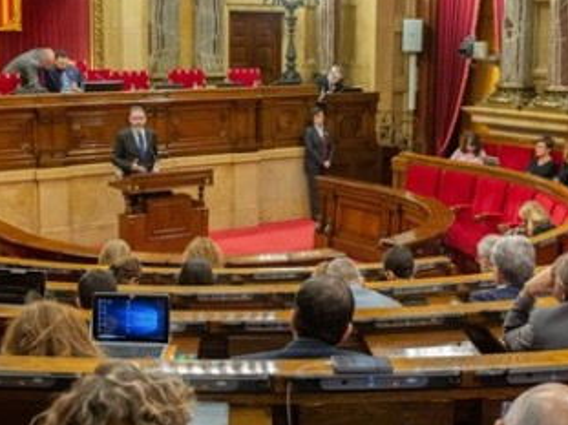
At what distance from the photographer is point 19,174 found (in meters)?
9.74

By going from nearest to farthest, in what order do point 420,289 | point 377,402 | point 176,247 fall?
point 377,402, point 420,289, point 176,247

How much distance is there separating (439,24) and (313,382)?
38.0ft

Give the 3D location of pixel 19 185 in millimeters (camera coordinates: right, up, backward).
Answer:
(-2301, 238, -9774)

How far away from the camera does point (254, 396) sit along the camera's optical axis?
9.58 feet

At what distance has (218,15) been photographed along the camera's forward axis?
12.9 metres

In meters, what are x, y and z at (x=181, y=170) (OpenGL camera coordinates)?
(-0.88, 0.36, -9.72)

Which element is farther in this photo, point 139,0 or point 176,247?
point 139,0

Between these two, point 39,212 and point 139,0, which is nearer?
point 39,212

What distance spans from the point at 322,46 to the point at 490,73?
2.07 meters

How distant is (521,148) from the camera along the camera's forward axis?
10.5 metres

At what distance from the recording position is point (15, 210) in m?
9.79

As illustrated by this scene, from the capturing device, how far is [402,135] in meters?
14.3

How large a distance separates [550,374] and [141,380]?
1.44 meters

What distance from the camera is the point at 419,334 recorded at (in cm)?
399

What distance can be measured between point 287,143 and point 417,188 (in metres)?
2.16

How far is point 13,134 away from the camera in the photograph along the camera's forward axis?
9.68 m

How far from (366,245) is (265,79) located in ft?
16.6

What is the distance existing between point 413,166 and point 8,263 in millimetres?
4787

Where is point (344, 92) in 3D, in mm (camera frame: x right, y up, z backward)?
(656, 1312, -12243)

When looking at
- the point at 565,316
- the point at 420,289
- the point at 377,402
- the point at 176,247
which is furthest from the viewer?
the point at 176,247

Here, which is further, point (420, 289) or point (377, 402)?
point (420, 289)

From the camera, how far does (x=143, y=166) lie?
9.57 m
